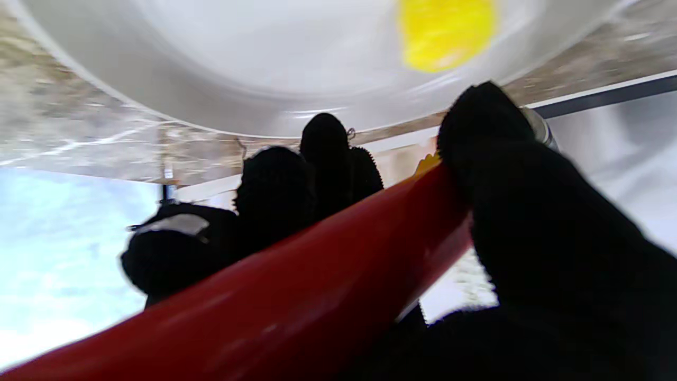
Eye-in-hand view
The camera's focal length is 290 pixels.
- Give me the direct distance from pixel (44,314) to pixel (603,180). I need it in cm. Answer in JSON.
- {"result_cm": 329.5}
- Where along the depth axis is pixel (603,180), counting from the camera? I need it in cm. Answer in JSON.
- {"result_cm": 41.0}
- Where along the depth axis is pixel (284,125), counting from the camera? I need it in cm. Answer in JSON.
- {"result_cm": 24.5}
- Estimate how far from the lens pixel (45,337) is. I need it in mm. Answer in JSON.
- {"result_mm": 2130}
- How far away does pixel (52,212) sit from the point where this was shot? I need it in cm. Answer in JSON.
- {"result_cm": 235.5}
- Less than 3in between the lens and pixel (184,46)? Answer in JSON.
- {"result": false}
